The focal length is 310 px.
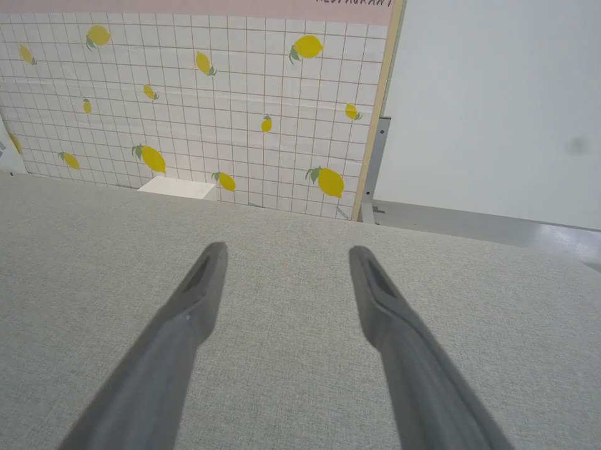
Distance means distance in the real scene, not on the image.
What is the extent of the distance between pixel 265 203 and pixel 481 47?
76.2cm

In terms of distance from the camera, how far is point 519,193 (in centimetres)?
108.3

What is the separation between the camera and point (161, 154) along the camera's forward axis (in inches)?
38.61

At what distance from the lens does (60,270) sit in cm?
30.4

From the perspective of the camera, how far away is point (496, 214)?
3.730 ft

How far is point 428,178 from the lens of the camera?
3.612ft

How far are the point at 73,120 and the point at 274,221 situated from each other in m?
0.95

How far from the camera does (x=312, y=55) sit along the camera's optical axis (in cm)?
77.6

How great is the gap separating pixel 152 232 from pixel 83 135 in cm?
87.4

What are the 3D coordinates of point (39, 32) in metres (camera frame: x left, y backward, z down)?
(0.766, -0.821, -0.568)

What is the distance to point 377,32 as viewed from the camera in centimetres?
73.4

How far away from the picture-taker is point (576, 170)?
1.02 metres

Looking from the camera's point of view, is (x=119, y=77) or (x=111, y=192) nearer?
(x=111, y=192)

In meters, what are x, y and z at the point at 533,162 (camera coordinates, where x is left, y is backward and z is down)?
(-0.750, -1.027, -0.201)

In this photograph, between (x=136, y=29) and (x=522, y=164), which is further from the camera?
(x=522, y=164)

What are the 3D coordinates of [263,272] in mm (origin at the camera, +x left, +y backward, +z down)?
(40, -336, 52)

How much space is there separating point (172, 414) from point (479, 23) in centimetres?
111.0

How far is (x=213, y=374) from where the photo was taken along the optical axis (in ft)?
0.77

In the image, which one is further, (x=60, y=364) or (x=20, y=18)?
(x=20, y=18)

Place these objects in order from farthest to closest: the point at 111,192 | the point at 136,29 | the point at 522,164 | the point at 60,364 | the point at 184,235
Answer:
the point at 522,164, the point at 136,29, the point at 111,192, the point at 184,235, the point at 60,364

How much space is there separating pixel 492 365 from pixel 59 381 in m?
0.34

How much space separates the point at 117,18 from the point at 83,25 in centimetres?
11.5

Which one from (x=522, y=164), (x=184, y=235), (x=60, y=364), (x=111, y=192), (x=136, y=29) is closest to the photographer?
(x=60, y=364)
